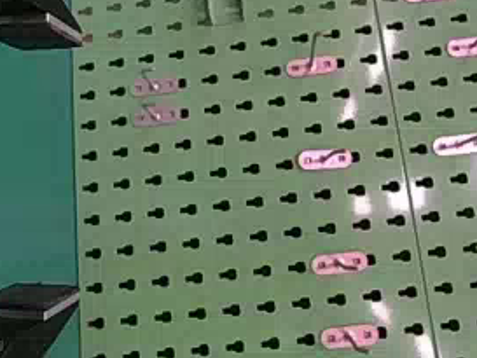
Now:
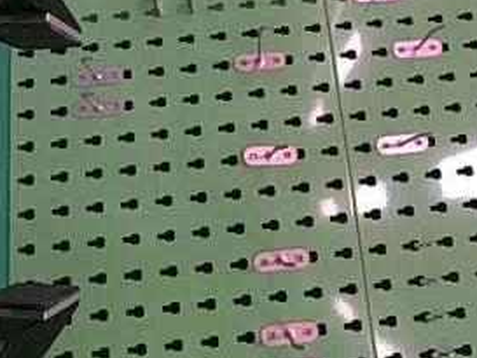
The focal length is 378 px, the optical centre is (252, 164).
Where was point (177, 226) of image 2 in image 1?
[235, 230]
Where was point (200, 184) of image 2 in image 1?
[256, 189]
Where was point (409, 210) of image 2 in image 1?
[469, 212]
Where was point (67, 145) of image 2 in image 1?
[127, 154]
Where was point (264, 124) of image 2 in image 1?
[318, 128]
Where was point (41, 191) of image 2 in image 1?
[104, 198]
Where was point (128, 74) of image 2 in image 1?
[183, 83]
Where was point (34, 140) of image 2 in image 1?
[97, 149]
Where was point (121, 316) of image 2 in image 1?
[184, 318]
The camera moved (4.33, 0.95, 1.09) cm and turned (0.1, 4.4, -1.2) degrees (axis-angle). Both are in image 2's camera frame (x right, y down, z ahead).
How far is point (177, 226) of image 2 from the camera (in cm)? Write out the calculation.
Match in image 1: (235, 230)
Lens distortion: small
With the camera's turn undone = (235, 230) rotated by (-0.1, -4.4, 1.2) degrees = (204, 230)
Parallax in x = 204 - 177 = 27 px
Pixels from centre = 204 - 252 = -48 px
Depth = (focal length * move right - pixels from centre * move ahead) / parallax = (378 * 4.33 - (-48) * 1.09) / 27 = (1636.74 - (-52.32)) / 27 = 1689.06 / 27 = 62.6 cm
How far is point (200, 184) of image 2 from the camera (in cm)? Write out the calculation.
Match in image 1: (256, 189)
Lens distortion: small
With the camera's turn undone = (256, 189) rotated by (-0.1, -4.4, 1.2) degrees = (226, 189)
Parallax in x = 226 - 200 = 26 px
Pixels from centre = 226 - 252 = -26 px
Depth = (focal length * move right - pixels from centre * move ahead) / parallax = (378 * 4.33 - (-26) * 1.09) / 26 = (1636.74 - (-28.34)) / 26 = 1665.08 / 26 = 64.0 cm
